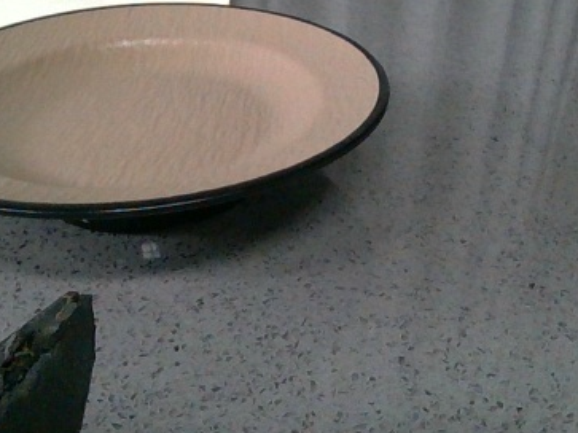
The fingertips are 9 cm off the tabletop.
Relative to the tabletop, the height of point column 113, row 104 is 2 cm.
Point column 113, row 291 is 0 cm above the tabletop.
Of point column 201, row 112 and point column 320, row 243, point column 201, row 112 is higher.
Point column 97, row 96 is 2 cm above the tabletop.
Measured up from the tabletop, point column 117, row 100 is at 2 cm.
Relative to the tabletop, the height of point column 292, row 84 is 3 cm.
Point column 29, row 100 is 3 cm above the tabletop.
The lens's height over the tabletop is 16 cm.
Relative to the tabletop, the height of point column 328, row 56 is 4 cm.
